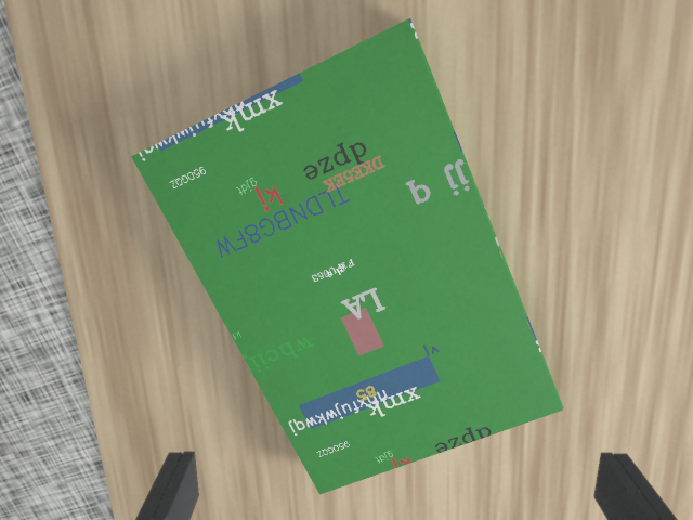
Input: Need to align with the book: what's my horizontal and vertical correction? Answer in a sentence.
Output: The planar move that aligns the end effector with the book is 0.3in to the left and 0.1in up.
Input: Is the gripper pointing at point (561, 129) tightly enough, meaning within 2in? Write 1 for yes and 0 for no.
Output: 0
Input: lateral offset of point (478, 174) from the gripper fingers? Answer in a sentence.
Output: The left-right offset of point (478, 174) with respect to the end effector is 1.9in to the right.
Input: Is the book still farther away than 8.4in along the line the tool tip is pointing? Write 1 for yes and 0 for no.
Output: 0
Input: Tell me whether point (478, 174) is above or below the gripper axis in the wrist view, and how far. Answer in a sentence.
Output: In the gripper's frame, point (478, 174) sits relative to its pointing line, up or down, at 1.6in up.
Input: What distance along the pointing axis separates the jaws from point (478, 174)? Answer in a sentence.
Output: Only counting the approach direction, point (478, 174) is forward of the fingertip plane by 6.1in.
